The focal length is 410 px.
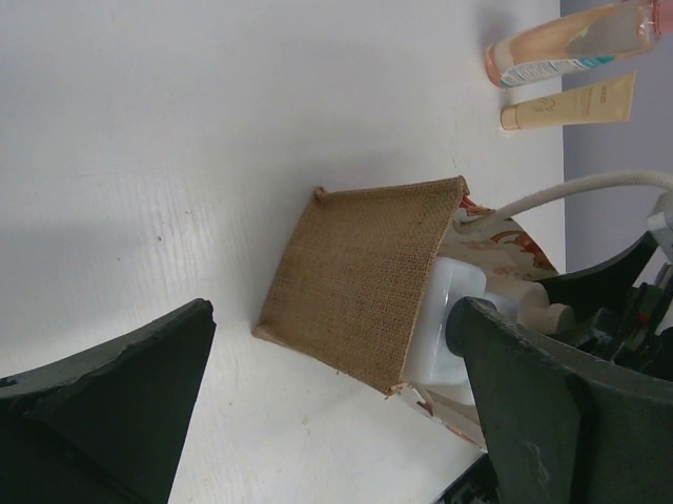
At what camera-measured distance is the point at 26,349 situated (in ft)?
0.80

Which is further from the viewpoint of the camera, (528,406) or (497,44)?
(497,44)

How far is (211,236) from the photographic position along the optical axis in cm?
31.1

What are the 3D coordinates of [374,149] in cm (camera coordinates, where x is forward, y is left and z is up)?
(40.6, -3.7, 10.5)

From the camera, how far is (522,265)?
0.35 metres

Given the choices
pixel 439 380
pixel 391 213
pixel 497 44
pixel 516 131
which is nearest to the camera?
pixel 439 380

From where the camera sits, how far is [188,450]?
313 mm

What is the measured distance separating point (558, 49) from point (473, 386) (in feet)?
1.49

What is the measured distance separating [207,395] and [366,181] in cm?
23.8

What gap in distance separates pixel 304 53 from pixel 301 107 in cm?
4.6

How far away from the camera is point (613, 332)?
22.5 cm

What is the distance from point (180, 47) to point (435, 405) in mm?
293

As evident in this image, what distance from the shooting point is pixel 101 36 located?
0.26 m

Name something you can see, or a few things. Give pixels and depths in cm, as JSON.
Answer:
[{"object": "cream tube", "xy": [568, 105], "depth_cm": 48.1}]

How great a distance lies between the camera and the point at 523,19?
21.81 inches

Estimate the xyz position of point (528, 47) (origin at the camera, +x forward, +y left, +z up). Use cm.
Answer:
(46.1, -21.6, 23.6)

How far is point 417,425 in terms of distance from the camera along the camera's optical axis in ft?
1.59
